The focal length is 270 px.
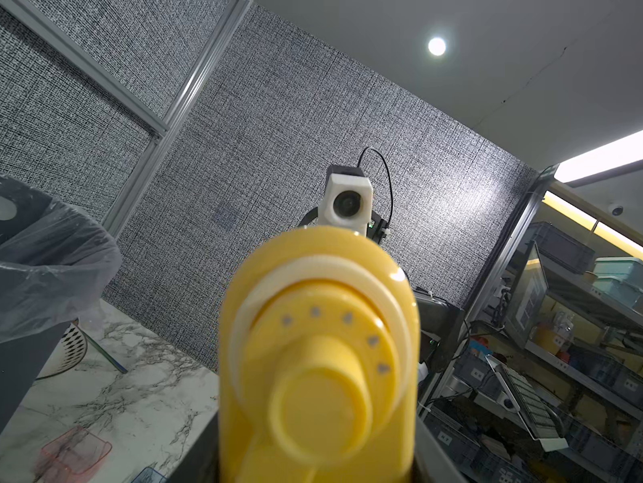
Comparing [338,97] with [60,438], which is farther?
[338,97]

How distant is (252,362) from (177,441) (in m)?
0.030

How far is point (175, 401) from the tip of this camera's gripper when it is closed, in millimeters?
566

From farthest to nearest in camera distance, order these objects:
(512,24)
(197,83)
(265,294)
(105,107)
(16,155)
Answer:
1. (512,24)
2. (197,83)
3. (105,107)
4. (16,155)
5. (265,294)

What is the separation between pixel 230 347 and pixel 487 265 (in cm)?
86.1

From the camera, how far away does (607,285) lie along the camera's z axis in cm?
175.5

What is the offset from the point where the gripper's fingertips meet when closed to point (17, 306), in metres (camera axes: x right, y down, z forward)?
(-0.183, -0.015, 0.062)

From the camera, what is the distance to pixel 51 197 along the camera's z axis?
0.961 ft

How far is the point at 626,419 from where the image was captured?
67.77 inches

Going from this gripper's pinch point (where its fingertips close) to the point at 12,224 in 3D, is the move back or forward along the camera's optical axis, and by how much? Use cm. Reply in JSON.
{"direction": "forward", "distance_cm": 17.9}

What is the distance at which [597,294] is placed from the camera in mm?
1683

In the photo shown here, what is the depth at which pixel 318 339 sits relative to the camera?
0.056 m

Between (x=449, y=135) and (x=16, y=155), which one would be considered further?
(x=449, y=135)

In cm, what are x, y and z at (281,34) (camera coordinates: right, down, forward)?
(-12.0, -56.5, 79.3)

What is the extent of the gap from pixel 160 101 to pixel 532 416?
1.124 m

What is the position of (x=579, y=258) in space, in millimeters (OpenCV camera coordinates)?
(1539, 94, 1683)

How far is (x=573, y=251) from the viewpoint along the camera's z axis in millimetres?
1683

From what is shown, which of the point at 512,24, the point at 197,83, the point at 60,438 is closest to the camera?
the point at 60,438

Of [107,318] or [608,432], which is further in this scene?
[608,432]

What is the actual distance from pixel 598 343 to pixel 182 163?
9.250ft

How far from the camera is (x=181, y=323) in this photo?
29.54 inches

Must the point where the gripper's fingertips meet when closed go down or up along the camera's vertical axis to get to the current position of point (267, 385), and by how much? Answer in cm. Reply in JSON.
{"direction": "up", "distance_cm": 2.3}

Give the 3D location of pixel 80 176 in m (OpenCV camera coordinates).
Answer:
(-0.560, -0.141, 0.600)

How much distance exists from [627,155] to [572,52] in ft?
4.187

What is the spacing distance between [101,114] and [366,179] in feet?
2.248

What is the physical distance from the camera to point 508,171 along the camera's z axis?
0.789 metres

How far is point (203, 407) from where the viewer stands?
7.6 centimetres
